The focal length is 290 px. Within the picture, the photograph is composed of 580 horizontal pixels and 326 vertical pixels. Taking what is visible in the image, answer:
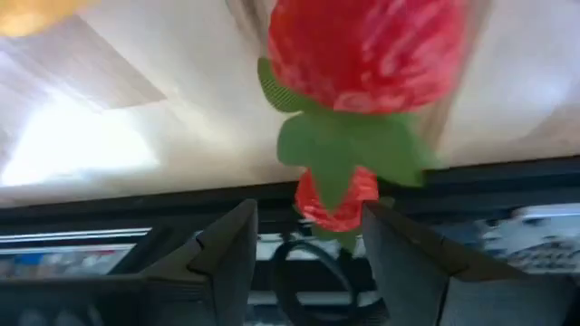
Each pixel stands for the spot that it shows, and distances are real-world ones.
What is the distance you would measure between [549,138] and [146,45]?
14.6cm

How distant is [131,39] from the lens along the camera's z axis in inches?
2.83

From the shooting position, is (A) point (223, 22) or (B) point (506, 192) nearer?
(A) point (223, 22)

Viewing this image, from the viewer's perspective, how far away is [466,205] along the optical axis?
0.131 metres

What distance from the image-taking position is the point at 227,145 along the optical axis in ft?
0.402

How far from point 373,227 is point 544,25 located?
0.067 meters

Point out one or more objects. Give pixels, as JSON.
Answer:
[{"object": "strawberry", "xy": [368, 54]}]

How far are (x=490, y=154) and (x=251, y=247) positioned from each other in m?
0.111

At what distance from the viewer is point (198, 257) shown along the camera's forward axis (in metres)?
0.063

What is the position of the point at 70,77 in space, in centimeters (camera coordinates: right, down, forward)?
(-6.3, -2.5, 8.5)

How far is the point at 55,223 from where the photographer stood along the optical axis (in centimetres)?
19.8

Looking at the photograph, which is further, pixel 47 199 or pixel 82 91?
pixel 47 199

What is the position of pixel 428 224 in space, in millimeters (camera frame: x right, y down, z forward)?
(61, 27, 128)

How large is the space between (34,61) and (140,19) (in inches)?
1.46

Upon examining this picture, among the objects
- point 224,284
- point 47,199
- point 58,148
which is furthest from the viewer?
point 47,199

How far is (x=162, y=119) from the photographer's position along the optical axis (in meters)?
0.105

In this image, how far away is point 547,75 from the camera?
8.3cm

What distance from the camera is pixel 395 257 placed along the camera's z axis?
0.081 metres
